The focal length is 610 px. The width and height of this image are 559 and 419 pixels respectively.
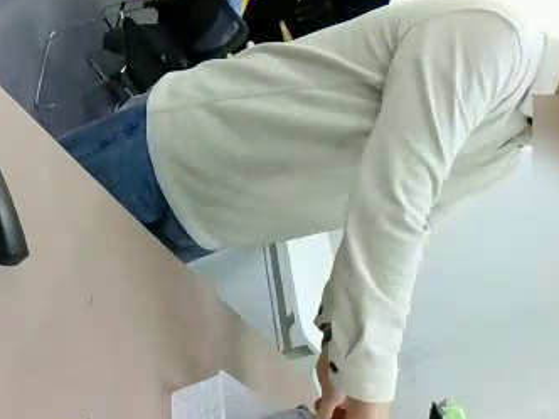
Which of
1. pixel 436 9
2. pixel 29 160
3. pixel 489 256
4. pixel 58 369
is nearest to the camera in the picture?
pixel 58 369

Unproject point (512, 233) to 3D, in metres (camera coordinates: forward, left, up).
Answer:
(2.889, -1.161, -0.105)

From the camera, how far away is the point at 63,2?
259.5cm

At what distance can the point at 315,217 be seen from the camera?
94.7 cm

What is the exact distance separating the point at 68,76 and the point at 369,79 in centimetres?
195.5

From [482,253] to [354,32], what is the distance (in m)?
2.39

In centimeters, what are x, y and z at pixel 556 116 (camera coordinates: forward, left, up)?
(79.4, -39.0, 13.2)

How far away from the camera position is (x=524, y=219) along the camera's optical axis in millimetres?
2845

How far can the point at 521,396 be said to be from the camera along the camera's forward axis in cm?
292.4

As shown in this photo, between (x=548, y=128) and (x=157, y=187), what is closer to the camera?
(x=548, y=128)

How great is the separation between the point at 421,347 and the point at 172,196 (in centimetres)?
268.6

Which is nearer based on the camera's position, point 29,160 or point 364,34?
point 29,160

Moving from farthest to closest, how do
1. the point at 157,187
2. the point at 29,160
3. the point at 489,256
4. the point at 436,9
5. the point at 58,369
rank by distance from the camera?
the point at 489,256 → the point at 157,187 → the point at 436,9 → the point at 29,160 → the point at 58,369

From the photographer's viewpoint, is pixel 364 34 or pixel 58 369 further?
pixel 364 34

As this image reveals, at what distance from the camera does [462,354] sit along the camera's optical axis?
318.8 cm

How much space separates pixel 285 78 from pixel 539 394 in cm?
268.7

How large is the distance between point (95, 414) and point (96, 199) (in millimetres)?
268

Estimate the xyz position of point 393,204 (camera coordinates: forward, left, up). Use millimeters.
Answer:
(712, -134, 7)

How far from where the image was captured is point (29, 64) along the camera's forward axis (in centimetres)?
217.7

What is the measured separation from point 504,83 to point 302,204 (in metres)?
0.35

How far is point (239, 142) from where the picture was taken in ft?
2.86

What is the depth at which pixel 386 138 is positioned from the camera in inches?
29.02

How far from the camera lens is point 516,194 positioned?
2.77m
